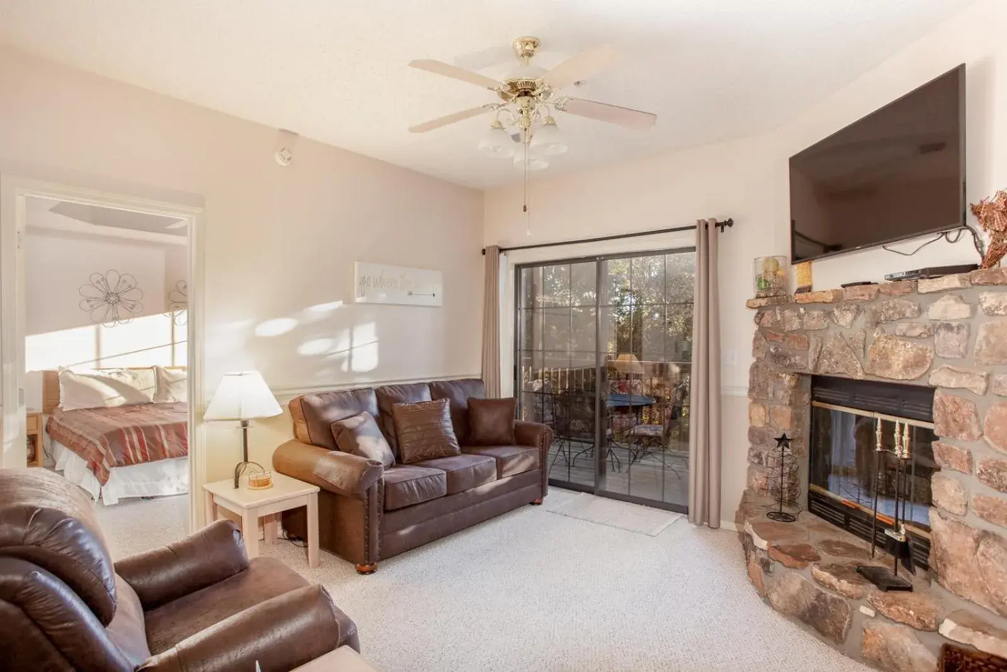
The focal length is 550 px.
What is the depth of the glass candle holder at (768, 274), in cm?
358.2
